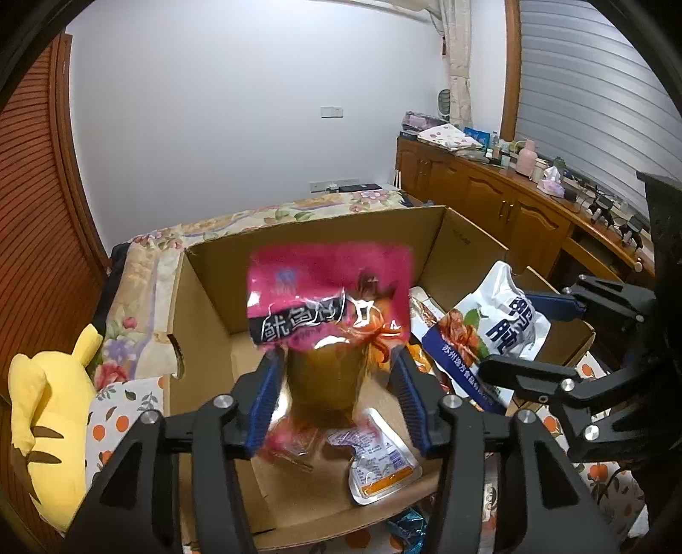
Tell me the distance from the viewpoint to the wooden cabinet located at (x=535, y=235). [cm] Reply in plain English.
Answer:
About 105.8 centimetres.
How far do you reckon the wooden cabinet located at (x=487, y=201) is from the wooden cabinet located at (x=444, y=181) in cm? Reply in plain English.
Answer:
My estimate is 39.6 centimetres.
